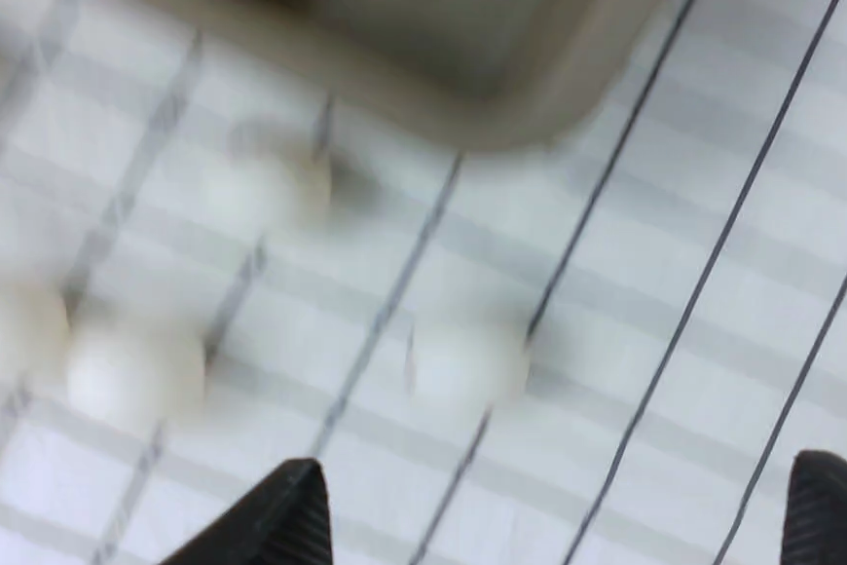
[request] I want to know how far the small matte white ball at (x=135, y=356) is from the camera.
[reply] 0.289 metres
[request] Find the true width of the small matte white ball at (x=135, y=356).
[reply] 0.044 metres
